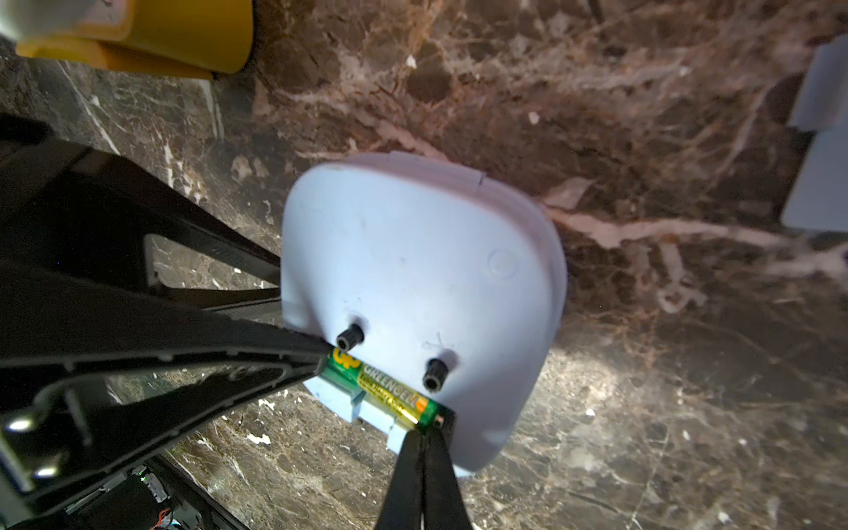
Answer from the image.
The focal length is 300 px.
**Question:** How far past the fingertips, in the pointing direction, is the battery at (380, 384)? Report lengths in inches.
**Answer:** Around 0.3 inches.

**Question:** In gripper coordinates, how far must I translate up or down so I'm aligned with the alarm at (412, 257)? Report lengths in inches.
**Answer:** Up by 2.3 inches.

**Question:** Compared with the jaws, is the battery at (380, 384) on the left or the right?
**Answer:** Left.

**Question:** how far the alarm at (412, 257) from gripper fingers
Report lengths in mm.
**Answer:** Around 58 millimetres.

